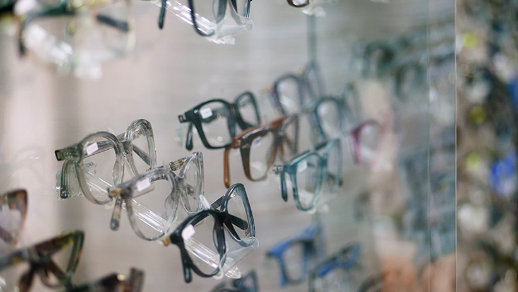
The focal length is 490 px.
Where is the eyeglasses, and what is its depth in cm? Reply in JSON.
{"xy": [106, 160], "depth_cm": 36.5}
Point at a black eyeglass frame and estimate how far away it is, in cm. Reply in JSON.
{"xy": [218, 230], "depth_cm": 38.8}
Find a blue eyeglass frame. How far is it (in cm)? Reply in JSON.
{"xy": [320, 172], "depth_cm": 53.2}
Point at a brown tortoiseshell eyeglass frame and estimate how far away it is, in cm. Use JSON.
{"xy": [259, 133], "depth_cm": 46.6}
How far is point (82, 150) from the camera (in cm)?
33.7
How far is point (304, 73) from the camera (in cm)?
56.9
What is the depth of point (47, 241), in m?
0.37
